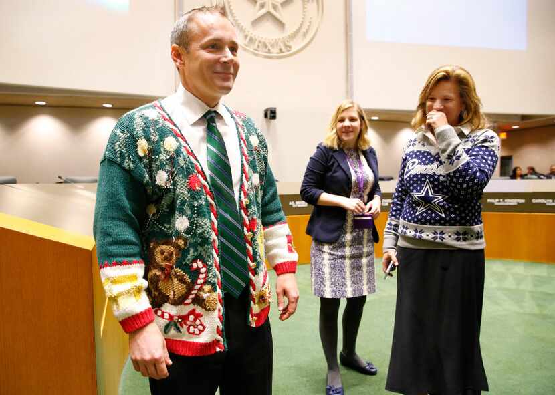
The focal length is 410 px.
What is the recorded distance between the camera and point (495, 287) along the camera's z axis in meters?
4.32

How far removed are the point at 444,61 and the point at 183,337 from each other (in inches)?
321

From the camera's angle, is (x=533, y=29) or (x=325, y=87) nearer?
(x=325, y=87)

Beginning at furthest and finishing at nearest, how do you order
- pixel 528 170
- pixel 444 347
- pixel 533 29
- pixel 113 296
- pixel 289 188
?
pixel 528 170 → pixel 533 29 → pixel 289 188 → pixel 444 347 → pixel 113 296

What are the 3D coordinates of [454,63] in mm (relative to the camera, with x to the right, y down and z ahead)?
(3375, -2565, 7906)

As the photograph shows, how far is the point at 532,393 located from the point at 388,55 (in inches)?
251

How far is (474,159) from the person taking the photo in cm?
147

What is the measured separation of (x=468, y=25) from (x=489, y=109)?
66.1 inches

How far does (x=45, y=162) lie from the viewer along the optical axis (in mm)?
7328

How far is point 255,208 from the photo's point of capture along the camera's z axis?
110 centimetres

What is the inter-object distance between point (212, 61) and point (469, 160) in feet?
3.10

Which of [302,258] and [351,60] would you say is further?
[351,60]

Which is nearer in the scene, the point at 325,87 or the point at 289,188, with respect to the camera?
the point at 289,188

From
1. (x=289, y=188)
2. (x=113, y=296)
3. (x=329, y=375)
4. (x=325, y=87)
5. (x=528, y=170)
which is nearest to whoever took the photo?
(x=113, y=296)

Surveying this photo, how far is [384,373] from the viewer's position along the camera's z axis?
239 centimetres

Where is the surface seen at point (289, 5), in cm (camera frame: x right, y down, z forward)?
(20, -315, 678)

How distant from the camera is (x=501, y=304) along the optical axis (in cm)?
376

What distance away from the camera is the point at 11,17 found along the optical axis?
5598 mm

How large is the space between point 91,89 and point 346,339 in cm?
529

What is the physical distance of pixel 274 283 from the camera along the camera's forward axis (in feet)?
14.8

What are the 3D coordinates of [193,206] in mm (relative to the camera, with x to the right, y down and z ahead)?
(-196, 22, 968)

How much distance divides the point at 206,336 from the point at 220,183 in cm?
36

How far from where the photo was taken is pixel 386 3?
730 centimetres
